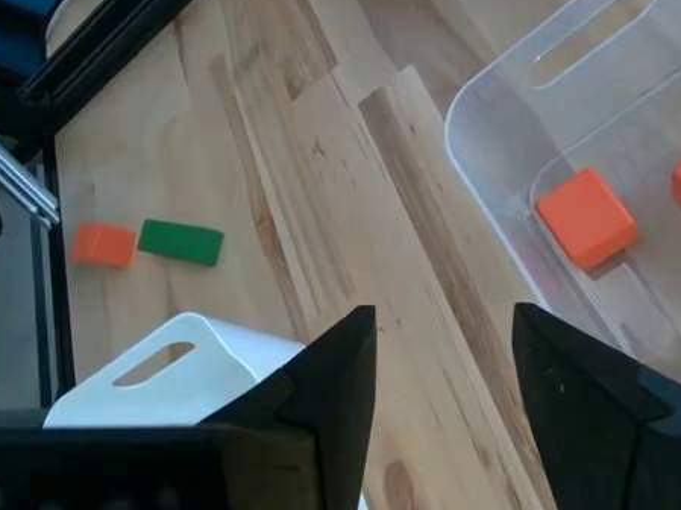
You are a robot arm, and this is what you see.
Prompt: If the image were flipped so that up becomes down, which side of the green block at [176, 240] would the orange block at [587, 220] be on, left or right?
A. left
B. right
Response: B

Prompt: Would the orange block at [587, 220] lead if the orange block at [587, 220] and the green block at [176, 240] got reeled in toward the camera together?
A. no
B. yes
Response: B

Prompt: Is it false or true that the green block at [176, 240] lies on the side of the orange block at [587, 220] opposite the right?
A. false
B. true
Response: B

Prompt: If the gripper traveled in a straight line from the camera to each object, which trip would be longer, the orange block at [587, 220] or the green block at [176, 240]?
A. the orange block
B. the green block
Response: B

